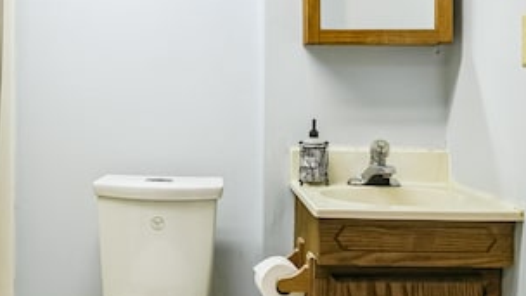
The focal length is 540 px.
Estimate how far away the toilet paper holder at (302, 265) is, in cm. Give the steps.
Endpoints: (303, 238), (279, 293)
Actual span: about 15.7 cm
Span in the image = sqrt((303 - 279)^2 + (293 - 238)^2) = 60 px
Distance = focal length * actual span / span in the image = 540 * 15.7 / 60 = 141.3 cm
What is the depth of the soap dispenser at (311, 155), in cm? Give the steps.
Endpoints: (313, 118), (313, 185)
Actual span: about 20.5 cm
Span in the image = 185 - 118 = 67 px
Distance = focal length * actual span / span in the image = 540 * 20.5 / 67 = 165.2 cm
